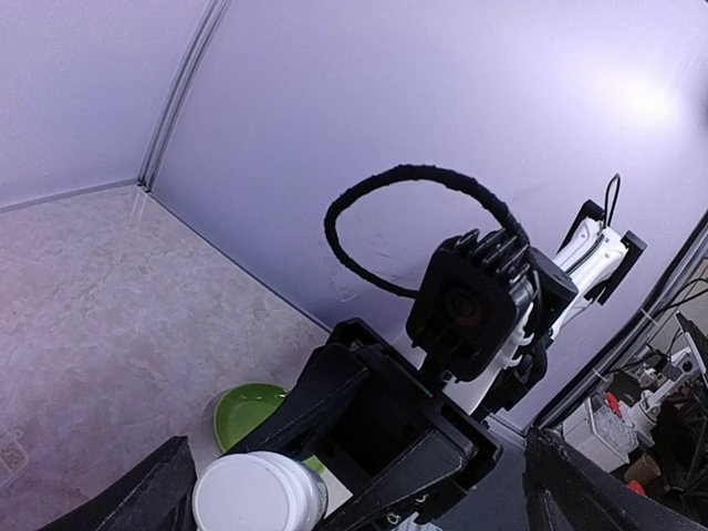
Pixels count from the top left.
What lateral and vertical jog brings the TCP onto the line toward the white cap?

left 1.2 inches; down 0.1 inches

